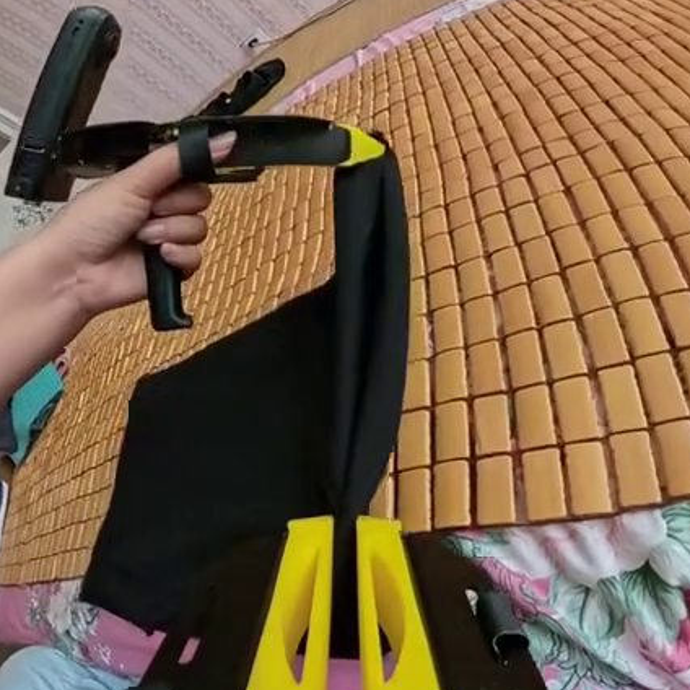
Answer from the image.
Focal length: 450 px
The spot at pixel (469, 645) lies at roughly 66 millimeters from the camera.
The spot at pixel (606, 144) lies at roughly 334 millimeters from the camera.
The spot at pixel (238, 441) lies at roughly 376 millimeters from the camera.
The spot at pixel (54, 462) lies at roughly 708 millimeters from the camera.
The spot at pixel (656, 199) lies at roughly 279 millimeters from the camera.
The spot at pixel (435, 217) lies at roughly 398 millimeters from the camera.
